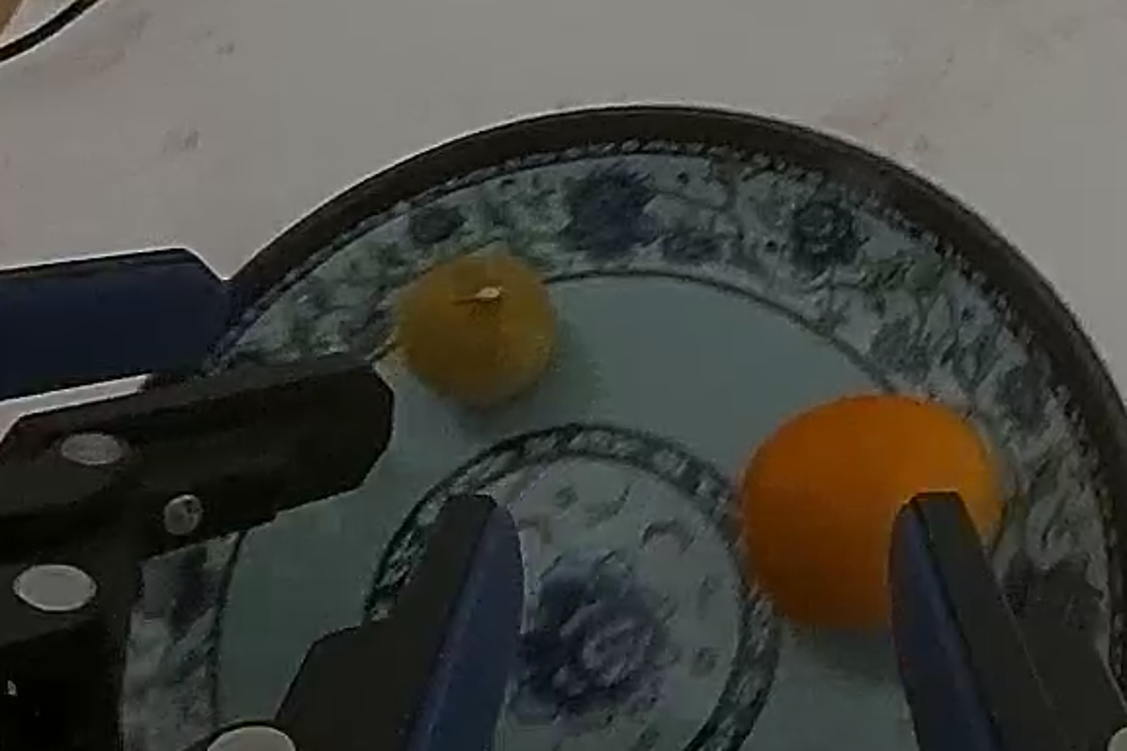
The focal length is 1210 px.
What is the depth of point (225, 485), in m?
0.126
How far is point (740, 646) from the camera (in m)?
0.167
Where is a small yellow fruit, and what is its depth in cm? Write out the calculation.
Position in the image: (472, 337)
Edge pixels: (435, 262), (516, 398)
Span in pixels = sqrt((516 - 435)^2 + (398 - 262)^2) = 158 px
Real span ≈ 2.5 cm
Depth = focal length * real span / span in pixels = 1210 * 2.5 / 158 = 19.1 cm
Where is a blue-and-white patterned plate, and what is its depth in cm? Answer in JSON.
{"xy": [709, 130], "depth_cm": 20.6}
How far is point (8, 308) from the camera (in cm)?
14.9
